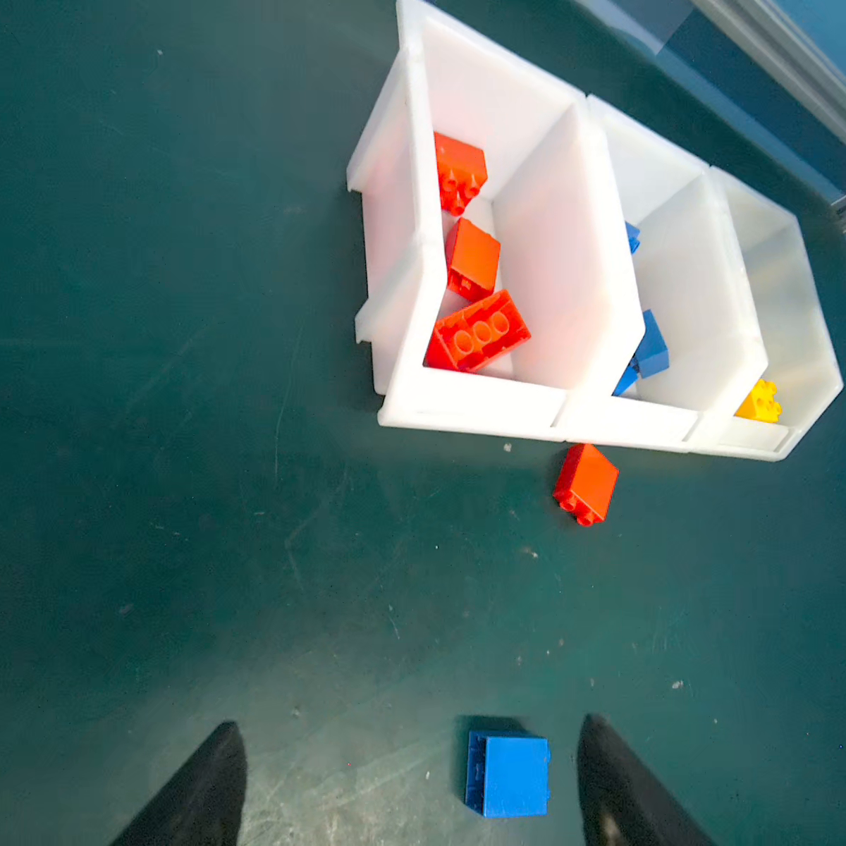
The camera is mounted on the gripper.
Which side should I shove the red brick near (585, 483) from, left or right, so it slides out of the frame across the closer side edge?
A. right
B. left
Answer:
B
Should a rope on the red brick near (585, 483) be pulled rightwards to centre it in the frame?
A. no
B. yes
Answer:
A
